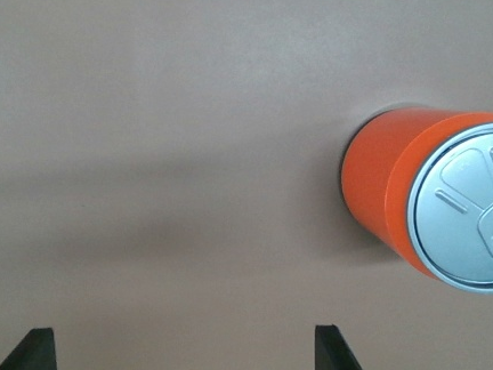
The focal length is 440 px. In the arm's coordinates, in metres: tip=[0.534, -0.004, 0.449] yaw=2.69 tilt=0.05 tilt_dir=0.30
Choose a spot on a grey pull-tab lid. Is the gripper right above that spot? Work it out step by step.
Grey pull-tab lid: at (492, 216)
Where the gripper would land: (216, 164)
Error right in the image ~ 0.264 m
Error up in the image ~ -0.023 m
Image right, in the arm's axes = (cos(yaw), sin(yaw)) = (cos(2.69), sin(2.69)) = (-0.900, 0.436)
Image up, in the arm's axes = (-sin(yaw), cos(yaw)) = (-0.436, -0.900)
Move = error right * image right + error up * image up = 0.264 * (-0.900, 0.436) + (-0.023) * (-0.436, -0.900) = (-0.228, 0.136) m
Goal = tip + move = (0.534, -0.004) + (-0.228, 0.136) = (0.306, 0.132) m
Distance to move = sqrt((-0.228)**2 + 0.136**2) = 0.265 m
Lined up (within 0.02 m)? 0.265 >= 0.02, so no
